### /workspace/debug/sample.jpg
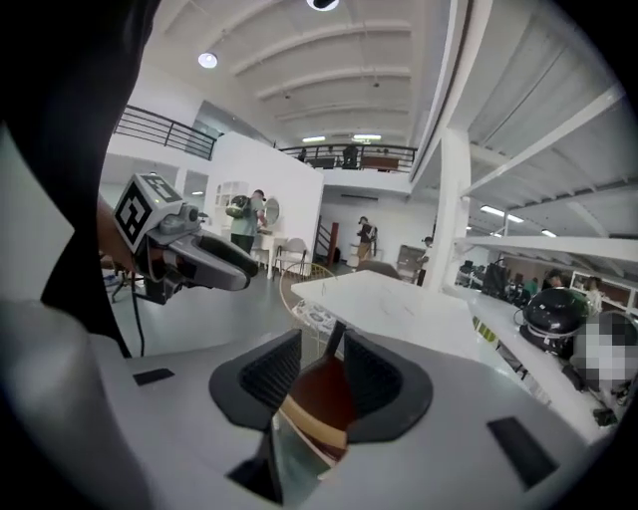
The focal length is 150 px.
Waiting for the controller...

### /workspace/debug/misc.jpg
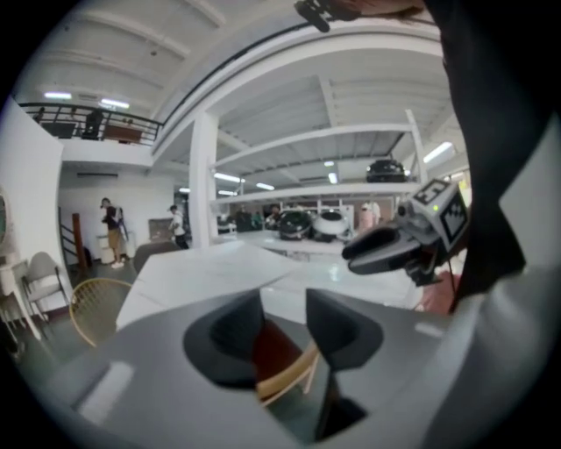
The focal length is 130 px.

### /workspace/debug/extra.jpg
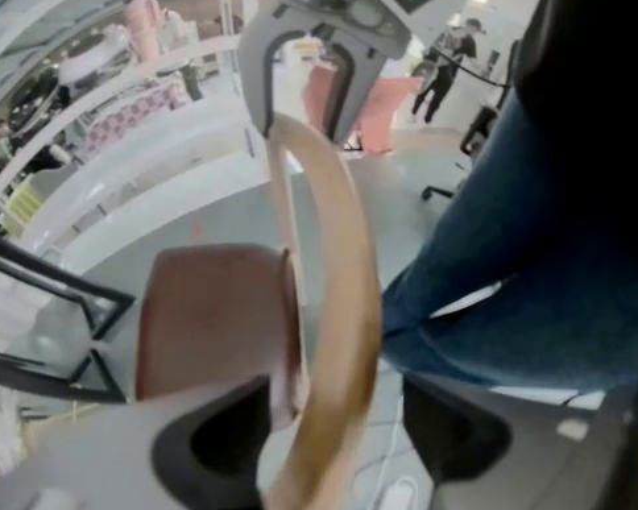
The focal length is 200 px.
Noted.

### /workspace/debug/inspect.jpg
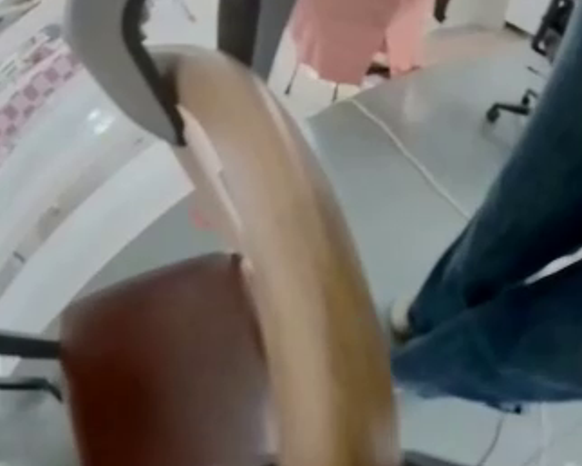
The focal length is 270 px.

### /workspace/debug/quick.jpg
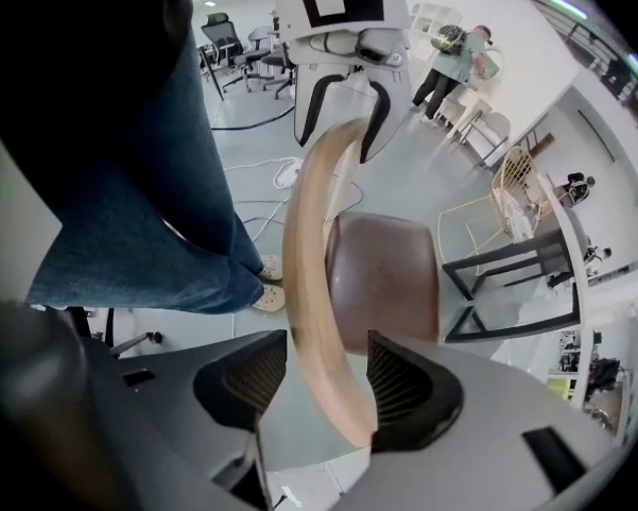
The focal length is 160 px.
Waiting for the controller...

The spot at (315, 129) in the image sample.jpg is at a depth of 5.27m.
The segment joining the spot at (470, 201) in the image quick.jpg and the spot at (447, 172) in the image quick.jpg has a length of 0.37m.
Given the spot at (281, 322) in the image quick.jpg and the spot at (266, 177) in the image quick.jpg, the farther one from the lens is the spot at (266, 177) in the image quick.jpg.
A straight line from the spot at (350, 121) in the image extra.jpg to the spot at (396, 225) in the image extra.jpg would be 0.88m long.
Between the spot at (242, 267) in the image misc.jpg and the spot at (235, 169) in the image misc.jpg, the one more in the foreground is the spot at (242, 267) in the image misc.jpg.
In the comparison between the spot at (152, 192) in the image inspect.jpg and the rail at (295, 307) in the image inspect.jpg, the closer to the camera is the rail at (295, 307) in the image inspect.jpg.
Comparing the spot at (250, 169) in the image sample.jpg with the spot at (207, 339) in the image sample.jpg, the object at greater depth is the spot at (250, 169) in the image sample.jpg.
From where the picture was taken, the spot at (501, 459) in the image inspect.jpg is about 0.41m away.
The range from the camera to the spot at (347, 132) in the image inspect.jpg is 1.04m.
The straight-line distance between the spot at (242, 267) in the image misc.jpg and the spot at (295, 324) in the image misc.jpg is 0.84m.
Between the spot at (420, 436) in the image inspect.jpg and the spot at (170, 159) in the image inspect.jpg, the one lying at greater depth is the spot at (170, 159) in the image inspect.jpg.
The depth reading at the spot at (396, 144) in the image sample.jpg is 4.64m.
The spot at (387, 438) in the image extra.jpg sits 0.50m from the camera.
